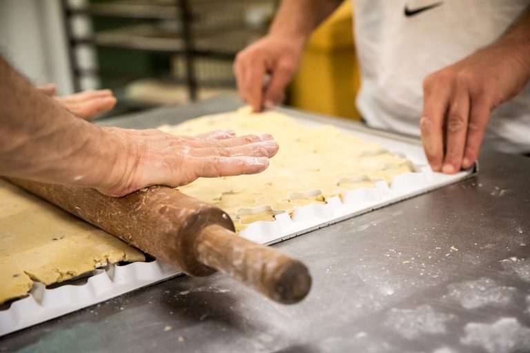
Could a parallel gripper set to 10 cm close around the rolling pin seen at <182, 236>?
Yep
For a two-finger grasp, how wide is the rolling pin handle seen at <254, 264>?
3.5 cm
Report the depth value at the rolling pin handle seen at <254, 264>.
72.0 cm
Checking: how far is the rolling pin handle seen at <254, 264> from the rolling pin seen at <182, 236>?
9.3 cm
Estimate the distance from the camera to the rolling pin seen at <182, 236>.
78.1 cm
